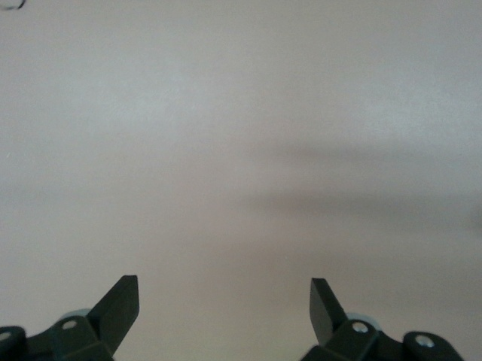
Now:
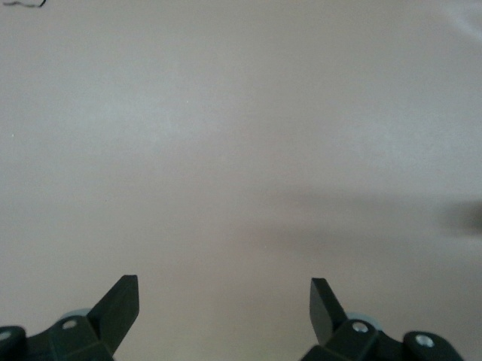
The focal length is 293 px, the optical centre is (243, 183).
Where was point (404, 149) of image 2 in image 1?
[438, 145]
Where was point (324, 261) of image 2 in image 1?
[350, 269]
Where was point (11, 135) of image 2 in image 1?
[6, 156]
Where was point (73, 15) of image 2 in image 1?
[56, 15]
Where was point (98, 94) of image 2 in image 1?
[94, 104]
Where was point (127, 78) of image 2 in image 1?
[124, 85]
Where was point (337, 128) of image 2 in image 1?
[362, 126]
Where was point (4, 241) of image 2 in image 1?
[13, 266]
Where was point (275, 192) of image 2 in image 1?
[295, 200]
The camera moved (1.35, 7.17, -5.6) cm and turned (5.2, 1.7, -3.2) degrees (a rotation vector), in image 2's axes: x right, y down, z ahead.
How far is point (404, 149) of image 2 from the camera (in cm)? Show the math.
In image 1: (438, 145)
Lens distortion: small
Without the rotation = (438, 145) rotated by (-5.2, -1.7, 3.2) degrees = (426, 183)
Shift in y = 183 - 149 = 34 px
Pixels from centre = 183 - 183 = 0 px
Depth = (focal length * move down - pixels from centre * move ahead) / shift = (293 * 7.17 - 0 * (-5.6)) / 34 = (2100.81 - 0) / 34 = 2100.81 / 34 = 61.8 cm
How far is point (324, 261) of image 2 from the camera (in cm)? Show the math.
In image 1: (350, 269)
Lens distortion: small
Without the rotation = (350, 269) rotated by (-5.2, -1.7, 3.2) degrees = (338, 304)
Shift in y = 304 - 261 = 43 px
Pixels from centre = 304 - 183 = 121 px
Depth = (focal length * move down - pixels from centre * move ahead) / shift = (293 * 7.17 - 121 * (-5.6)) / 43 = (2100.81 - (-677.6)) / 43 = 2778.41 / 43 = 64.6 cm
